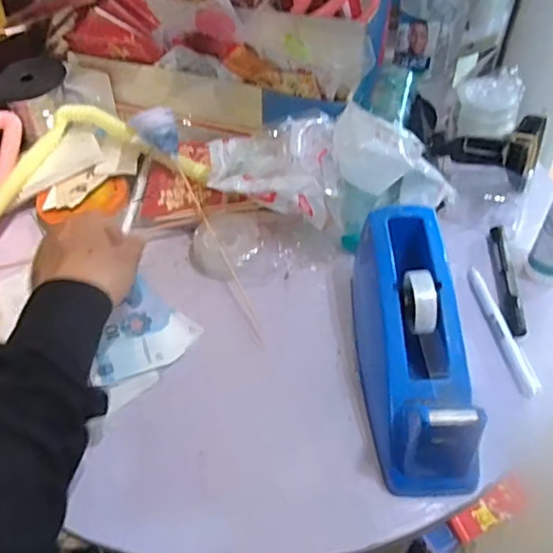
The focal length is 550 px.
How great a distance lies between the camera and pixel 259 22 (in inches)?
22.74

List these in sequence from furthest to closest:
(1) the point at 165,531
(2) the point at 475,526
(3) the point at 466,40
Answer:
(2) the point at 475,526 > (3) the point at 466,40 > (1) the point at 165,531

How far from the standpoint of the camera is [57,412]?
344 mm

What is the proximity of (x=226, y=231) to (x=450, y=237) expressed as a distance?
9.21 inches

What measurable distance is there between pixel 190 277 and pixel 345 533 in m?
0.277

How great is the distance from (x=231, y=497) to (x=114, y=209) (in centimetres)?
32.8

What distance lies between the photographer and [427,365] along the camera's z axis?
1.356 ft

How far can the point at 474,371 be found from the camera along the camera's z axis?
0.492m

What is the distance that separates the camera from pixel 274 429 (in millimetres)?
462

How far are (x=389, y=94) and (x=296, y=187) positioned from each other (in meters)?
0.189

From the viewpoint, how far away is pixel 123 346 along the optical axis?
1.646ft

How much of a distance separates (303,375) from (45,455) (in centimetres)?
22.8

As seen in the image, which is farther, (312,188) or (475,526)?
(475,526)

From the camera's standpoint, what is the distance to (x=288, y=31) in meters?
0.568

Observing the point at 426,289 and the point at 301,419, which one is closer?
the point at 426,289

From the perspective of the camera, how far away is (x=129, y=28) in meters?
0.605

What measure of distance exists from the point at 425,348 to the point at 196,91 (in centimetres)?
40.4

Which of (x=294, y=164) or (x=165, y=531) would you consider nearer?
(x=165, y=531)

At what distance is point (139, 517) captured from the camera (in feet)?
1.368

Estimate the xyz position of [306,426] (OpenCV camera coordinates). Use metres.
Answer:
(0.025, 0.124, 0.462)

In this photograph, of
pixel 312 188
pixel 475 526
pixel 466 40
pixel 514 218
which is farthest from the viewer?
pixel 475 526

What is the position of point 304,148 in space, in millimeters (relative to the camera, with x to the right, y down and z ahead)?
(26, -121, 519)

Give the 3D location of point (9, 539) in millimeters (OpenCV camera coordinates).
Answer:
(-147, 145, 303)
